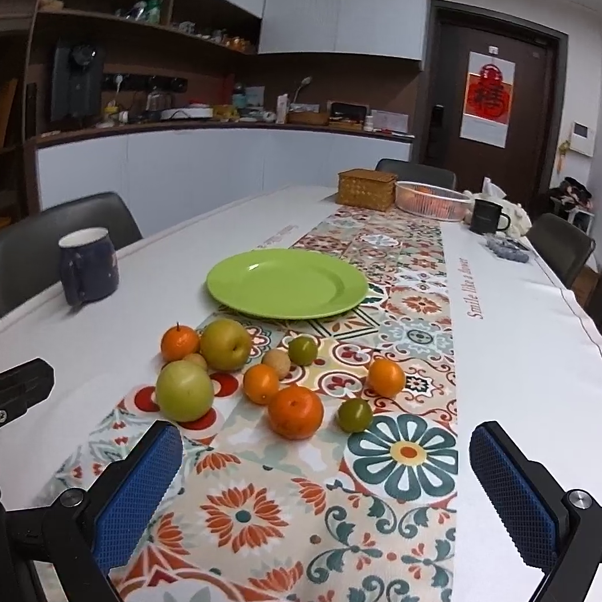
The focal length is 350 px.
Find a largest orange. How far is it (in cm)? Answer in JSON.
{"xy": [297, 411], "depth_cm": 25.3}
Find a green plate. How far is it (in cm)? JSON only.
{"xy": [274, 282], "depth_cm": 50.0}
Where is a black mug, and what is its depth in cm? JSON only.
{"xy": [87, 251], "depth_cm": 37.9}
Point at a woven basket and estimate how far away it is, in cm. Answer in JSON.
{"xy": [370, 189], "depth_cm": 99.6}
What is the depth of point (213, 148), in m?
1.525
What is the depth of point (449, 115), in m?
2.058
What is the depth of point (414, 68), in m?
1.774
